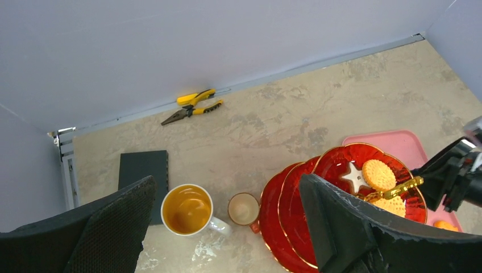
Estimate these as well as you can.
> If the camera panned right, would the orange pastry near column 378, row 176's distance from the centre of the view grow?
no
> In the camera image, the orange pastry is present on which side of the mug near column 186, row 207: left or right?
right
